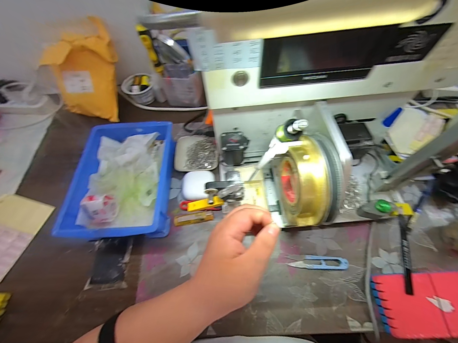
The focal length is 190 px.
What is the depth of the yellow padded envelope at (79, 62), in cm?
47.7
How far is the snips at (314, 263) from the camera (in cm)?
34.4
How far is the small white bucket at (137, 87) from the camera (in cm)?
54.2
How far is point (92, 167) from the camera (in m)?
0.371
